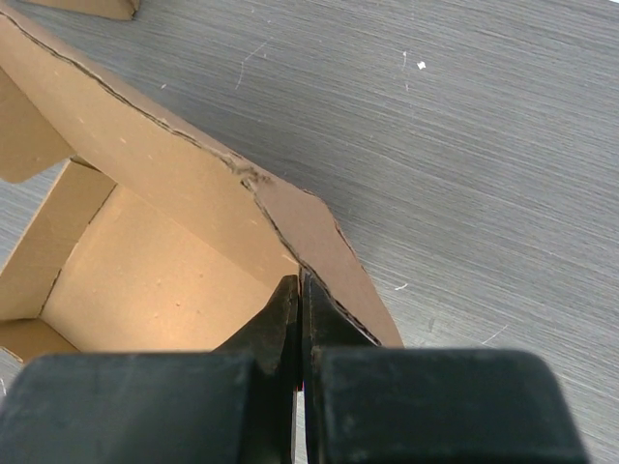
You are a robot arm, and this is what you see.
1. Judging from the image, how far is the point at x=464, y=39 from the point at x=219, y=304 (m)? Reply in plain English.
Straight line: 0.343 meters.
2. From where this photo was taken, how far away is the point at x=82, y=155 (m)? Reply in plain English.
The point at x=82, y=155 sits about 0.335 meters away.
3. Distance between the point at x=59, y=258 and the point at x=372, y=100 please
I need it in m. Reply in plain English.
Somewhere around 0.353 meters.
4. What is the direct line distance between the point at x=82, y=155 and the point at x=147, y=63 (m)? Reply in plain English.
Looks like 0.131 meters.
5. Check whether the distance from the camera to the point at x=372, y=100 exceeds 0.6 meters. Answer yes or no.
no
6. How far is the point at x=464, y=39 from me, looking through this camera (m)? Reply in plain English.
Roughly 0.351 meters from the viewpoint.
